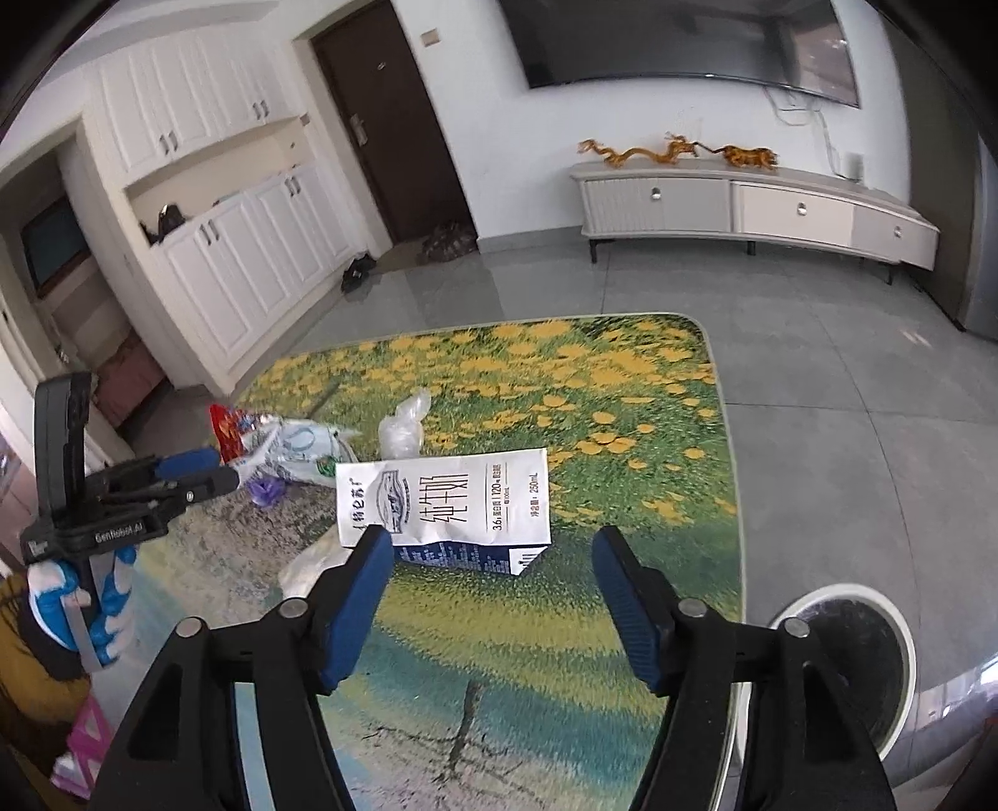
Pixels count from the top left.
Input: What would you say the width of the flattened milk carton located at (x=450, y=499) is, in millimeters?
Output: 65mm
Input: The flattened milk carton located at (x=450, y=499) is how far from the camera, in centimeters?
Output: 21.1cm
